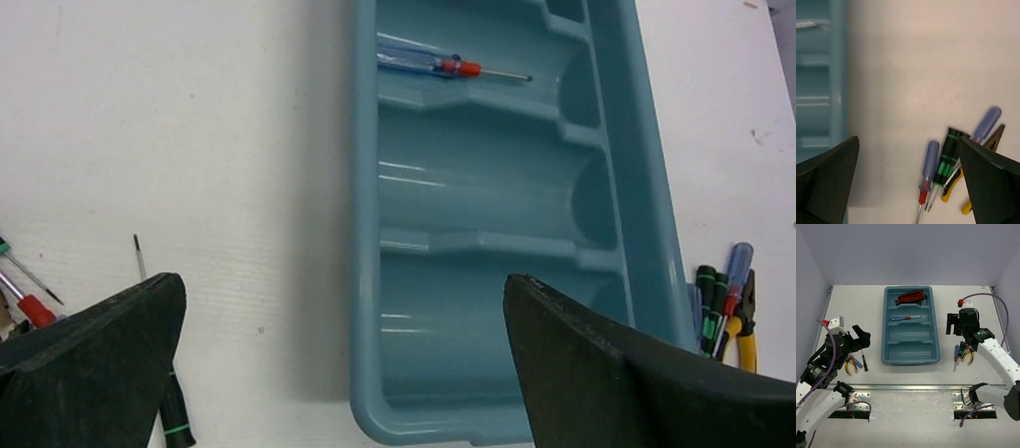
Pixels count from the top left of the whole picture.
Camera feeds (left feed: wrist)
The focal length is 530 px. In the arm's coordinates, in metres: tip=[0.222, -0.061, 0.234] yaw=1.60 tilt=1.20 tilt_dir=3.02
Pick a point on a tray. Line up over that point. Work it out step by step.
Tray: pixel (362, 233)
Where the gripper would land: (224, 343)
Error right in the image ≈ 0.069 m
Error up in the image ≈ 0.064 m
Image right, in the arm's axes = (cos(yaw), sin(yaw)) = (cos(1.60), sin(1.60)) = (-0.029, 1.000)
Image up, in the arm's axes = (-sin(yaw), cos(yaw)) = (-1.000, -0.029)
Move = error right × image right + error up × image up = 0.069 × (-0.029, 1.000) + 0.064 × (-1.000, -0.029) = (-0.066, 0.067) m
Goal = tip + move = (0.222, -0.061) + (-0.066, 0.067) = (0.156, 0.006) m
Length of the move = √((-0.066)² + 0.067²) = 0.094 m
Already lined up (within 0.02 m)? 0.094 ≥ 0.02, so no
